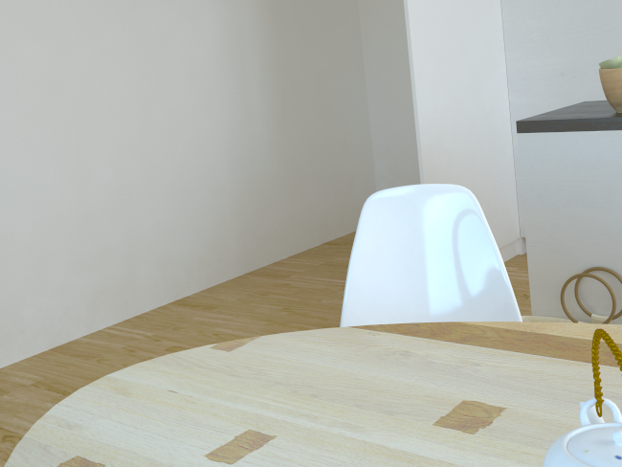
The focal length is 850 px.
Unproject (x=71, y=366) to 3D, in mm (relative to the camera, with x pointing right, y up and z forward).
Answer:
(-1050, -581, 3751)

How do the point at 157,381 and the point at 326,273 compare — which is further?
the point at 326,273

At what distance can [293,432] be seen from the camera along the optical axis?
118cm

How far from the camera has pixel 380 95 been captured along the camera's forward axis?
589 centimetres

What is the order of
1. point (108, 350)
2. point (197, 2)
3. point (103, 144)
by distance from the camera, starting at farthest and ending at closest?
point (197, 2) → point (103, 144) → point (108, 350)

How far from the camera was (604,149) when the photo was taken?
2594 mm

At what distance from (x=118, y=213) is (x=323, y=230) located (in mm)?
1721

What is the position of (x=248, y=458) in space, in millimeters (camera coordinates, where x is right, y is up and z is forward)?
(-81, -287, 1119)

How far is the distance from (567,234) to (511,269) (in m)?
1.86

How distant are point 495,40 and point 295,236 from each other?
1.76m

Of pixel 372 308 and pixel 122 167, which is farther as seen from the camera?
pixel 122 167

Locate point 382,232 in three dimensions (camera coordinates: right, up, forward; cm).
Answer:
(17, 0, 202)

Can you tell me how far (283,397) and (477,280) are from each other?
81cm

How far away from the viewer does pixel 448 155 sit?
13.7ft

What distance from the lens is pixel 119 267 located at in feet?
14.2

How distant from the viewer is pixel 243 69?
4.95 m

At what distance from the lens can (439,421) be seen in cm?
117

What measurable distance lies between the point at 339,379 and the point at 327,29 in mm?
4508

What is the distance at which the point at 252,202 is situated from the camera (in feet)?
16.6

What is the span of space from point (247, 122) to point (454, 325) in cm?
361

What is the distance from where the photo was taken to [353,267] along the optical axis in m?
2.01

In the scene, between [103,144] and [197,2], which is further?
[197,2]

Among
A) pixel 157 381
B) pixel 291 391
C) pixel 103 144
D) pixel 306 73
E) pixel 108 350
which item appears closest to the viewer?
pixel 291 391
